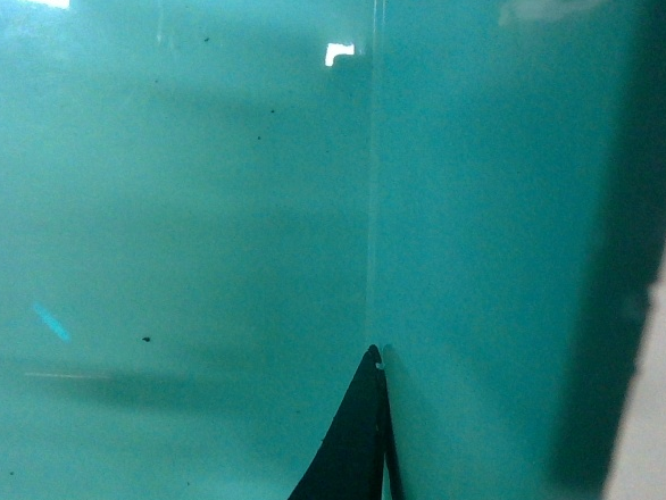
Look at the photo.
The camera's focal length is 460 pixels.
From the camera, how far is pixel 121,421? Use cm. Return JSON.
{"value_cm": 13.9}
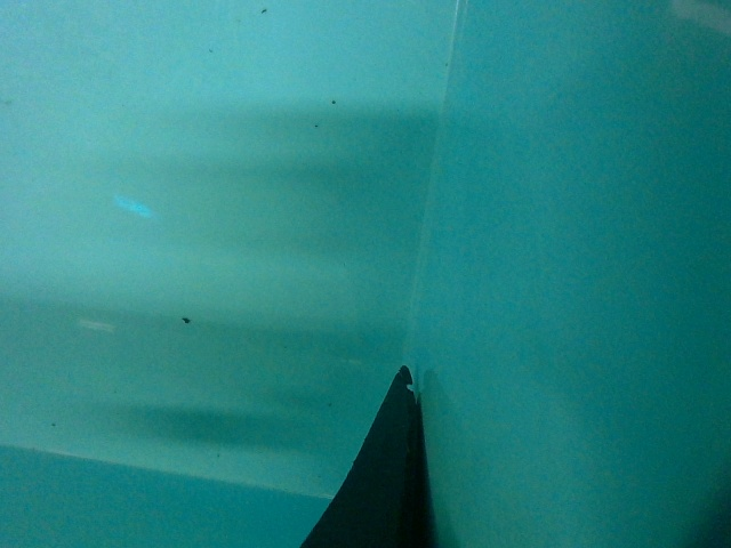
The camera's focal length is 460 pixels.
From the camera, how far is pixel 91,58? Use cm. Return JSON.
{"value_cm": 12.7}
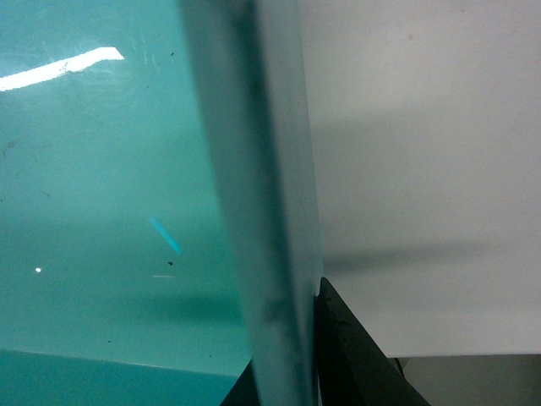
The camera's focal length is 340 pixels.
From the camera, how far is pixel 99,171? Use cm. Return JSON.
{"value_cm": 15.8}
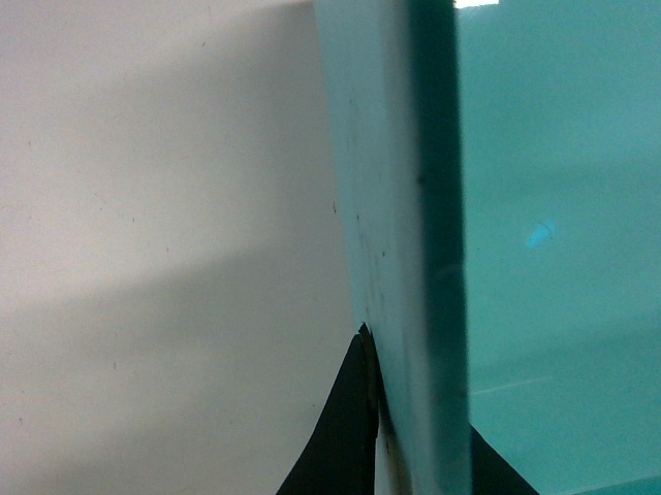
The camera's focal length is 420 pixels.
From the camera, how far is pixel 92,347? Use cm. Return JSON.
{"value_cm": 15.2}
